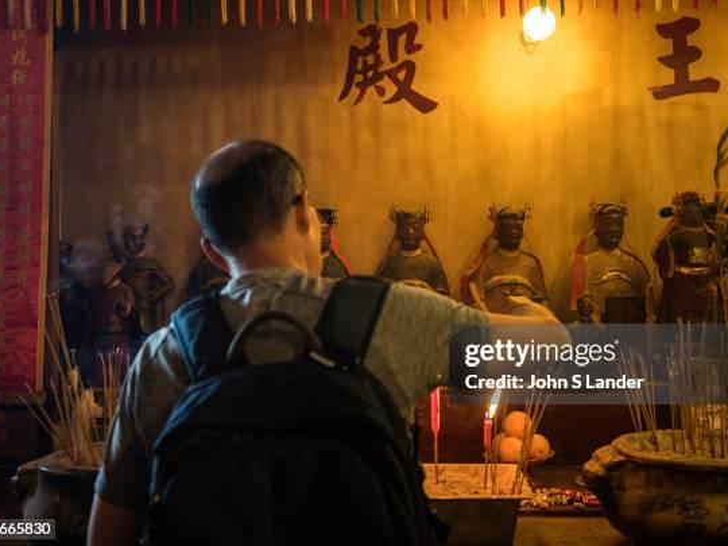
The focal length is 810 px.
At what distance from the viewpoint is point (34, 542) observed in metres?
2.07

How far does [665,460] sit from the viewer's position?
2142 mm

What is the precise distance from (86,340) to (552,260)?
3.24 meters

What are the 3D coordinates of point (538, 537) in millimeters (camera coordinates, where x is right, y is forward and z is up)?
(560, 2585, -847)

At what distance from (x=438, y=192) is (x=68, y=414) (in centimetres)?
385

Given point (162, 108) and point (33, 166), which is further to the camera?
point (162, 108)

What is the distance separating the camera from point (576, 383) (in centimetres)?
452

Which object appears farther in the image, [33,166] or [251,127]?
[251,127]

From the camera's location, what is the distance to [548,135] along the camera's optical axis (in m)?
5.79

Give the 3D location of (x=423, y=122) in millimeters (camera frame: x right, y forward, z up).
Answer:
(433, 5818, 1088)

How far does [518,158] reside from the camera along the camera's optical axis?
19.0 feet

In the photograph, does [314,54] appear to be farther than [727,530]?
Yes

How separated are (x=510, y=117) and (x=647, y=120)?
976 mm

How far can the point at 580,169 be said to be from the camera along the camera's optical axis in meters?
5.78

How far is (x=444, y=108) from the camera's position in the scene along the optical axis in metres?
5.81

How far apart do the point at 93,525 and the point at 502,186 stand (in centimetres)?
490

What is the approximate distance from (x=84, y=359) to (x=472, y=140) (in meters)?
3.06

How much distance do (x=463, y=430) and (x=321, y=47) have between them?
3.16 metres

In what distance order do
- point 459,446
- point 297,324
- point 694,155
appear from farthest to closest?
point 694,155 > point 459,446 > point 297,324

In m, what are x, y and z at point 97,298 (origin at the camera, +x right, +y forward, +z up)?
(-1.72, 5.25, -0.17)

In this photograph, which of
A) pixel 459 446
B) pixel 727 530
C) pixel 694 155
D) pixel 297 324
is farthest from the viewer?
pixel 694 155

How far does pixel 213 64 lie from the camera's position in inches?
230

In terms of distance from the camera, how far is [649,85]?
5749 millimetres
